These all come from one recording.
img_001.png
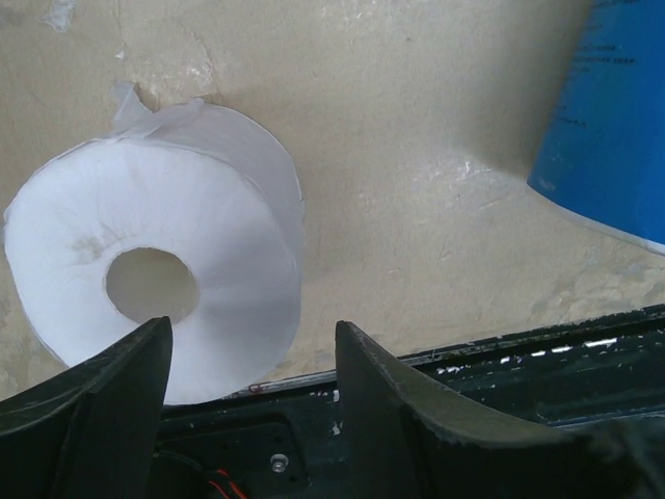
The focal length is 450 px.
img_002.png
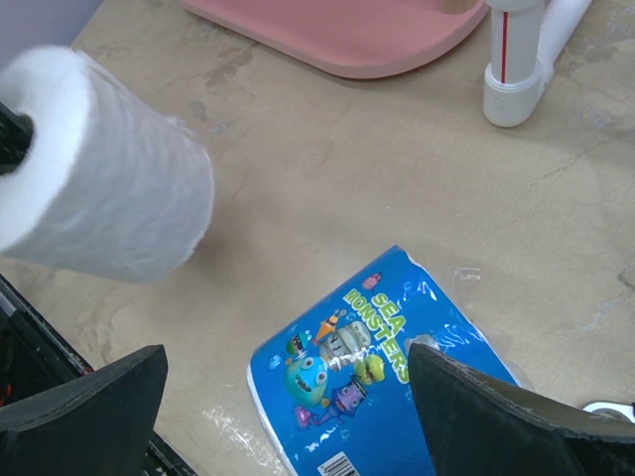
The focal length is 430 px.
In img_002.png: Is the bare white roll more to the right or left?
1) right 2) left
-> 2
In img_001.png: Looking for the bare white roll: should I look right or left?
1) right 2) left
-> 2
